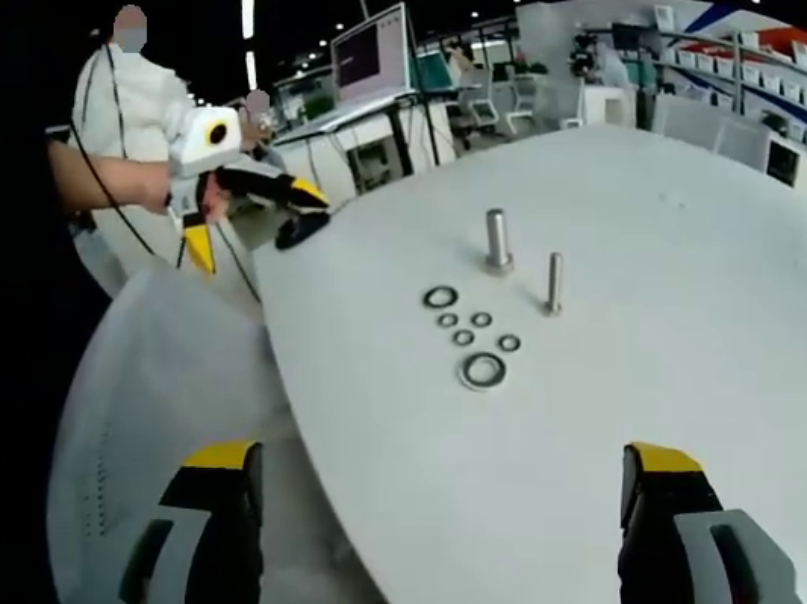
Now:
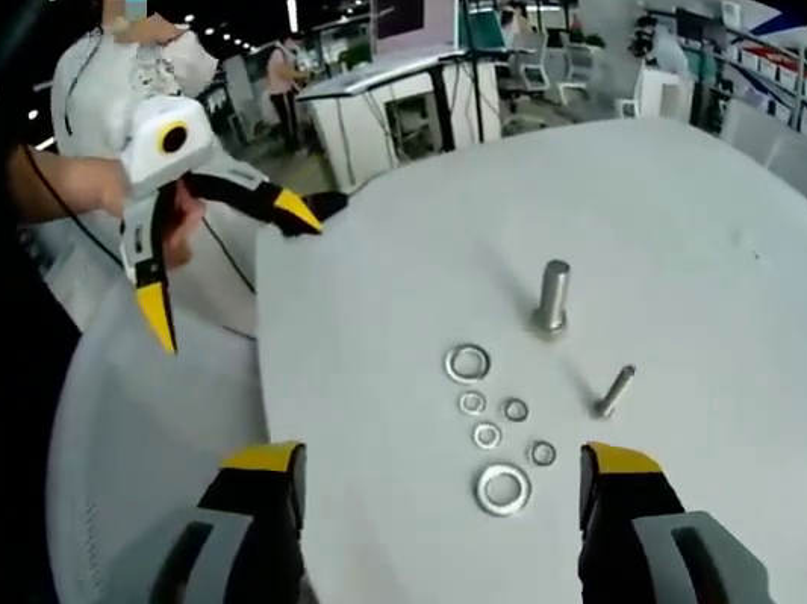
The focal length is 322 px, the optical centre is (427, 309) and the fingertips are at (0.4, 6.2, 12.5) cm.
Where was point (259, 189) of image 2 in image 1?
[279, 178]
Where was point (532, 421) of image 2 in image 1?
[496, 324]
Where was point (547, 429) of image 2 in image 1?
[509, 327]
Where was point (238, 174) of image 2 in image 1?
[262, 169]
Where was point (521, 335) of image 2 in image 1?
[479, 275]
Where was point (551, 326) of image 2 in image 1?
[501, 262]
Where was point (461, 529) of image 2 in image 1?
[451, 405]
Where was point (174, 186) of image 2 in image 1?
[208, 179]
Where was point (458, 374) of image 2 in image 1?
[433, 305]
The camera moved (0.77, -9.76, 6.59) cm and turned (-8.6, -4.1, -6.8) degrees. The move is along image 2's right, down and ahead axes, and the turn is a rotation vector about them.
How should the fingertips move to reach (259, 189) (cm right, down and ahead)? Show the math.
Match in image 1: (279, 178)
Lens distortion: too large to triangulate
Estimated depth ≈ 19.3 cm
Right of the camera ≈ -11.8 cm
Down from the camera ≈ -8.4 cm
From the fingertips = (right, down, depth) - fingertips = (-11.8, -8.4, 19.3) - (0.4, 6.2, 12.5) = (-12.2, -14.6, 6.8) cm
If I closed now, would that point be between the fingertips? no
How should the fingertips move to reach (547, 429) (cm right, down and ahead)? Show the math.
Match in image 1: (509, 327)
Lens distortion: too large to triangulate
Estimated depth ≈ 19.9 cm
Right of the camera ≈ 8.2 cm
Down from the camera ≈ 8.2 cm
From the fingertips = (right, down, depth) - fingertips = (8.2, 8.2, 19.9) - (0.4, 6.2, 12.5) = (7.8, 2.0, 7.4) cm
If I closed now, would that point be between the fingertips? no
